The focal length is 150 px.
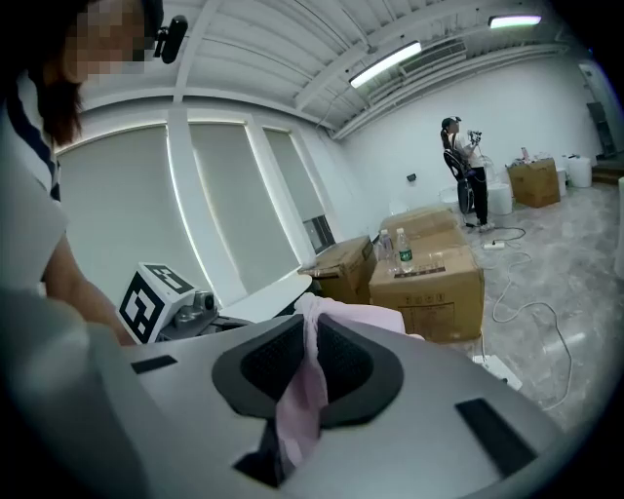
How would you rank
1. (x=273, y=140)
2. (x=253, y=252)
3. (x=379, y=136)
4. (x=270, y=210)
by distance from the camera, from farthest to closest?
1. (x=379, y=136)
2. (x=273, y=140)
3. (x=270, y=210)
4. (x=253, y=252)

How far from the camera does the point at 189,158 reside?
101.3 cm

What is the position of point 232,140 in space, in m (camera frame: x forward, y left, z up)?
(1.439, 0.996, 1.254)

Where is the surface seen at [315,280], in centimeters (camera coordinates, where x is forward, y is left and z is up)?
(110.2, -0.1, -26.8)

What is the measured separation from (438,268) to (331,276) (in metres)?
0.640

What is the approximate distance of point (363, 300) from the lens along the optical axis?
106.4cm

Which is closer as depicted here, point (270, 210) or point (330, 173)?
point (270, 210)

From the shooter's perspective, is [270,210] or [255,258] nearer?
[255,258]

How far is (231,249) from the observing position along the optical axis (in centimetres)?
126.2

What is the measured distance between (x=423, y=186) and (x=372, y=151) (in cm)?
128.5

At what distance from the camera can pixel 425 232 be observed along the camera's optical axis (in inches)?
32.93

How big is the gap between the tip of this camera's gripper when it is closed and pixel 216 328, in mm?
134

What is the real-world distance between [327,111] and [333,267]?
302.4 centimetres

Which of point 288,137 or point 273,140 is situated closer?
point 273,140

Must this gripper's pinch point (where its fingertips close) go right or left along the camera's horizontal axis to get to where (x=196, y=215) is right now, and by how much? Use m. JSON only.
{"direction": "left", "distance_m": 0.971}

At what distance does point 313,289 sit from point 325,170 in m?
2.109

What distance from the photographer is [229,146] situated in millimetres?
1405

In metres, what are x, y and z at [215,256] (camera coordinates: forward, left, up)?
(1.066, 0.799, -0.097)

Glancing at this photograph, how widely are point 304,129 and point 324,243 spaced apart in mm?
2068

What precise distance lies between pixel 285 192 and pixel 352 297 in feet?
4.289

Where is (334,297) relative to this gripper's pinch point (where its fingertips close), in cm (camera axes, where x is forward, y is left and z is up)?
(97.0, -15.5, -34.6)

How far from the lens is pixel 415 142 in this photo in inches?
87.83

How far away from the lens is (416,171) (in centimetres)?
242.6

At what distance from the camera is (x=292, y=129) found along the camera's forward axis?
7.098 ft

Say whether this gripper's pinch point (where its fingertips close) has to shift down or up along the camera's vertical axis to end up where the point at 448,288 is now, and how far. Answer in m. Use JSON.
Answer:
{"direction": "down", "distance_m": 0.138}

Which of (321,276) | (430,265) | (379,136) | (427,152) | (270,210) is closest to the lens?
(430,265)

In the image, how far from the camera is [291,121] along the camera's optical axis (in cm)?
204.2
